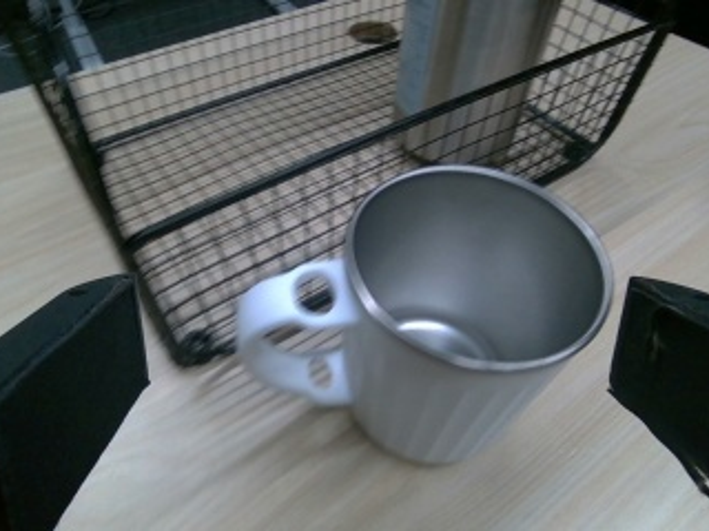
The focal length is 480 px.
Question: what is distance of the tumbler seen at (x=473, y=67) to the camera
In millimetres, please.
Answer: roughly 273 millimetres

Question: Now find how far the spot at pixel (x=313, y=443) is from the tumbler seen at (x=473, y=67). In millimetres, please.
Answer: roughly 218 millimetres

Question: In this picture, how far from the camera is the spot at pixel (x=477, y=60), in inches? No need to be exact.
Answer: roughly 11 inches

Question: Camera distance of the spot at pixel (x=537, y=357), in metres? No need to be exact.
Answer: roughly 0.20 metres

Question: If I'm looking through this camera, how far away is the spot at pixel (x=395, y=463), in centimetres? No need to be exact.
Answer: roughly 21 centimetres

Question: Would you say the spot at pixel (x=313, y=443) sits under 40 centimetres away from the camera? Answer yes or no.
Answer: yes

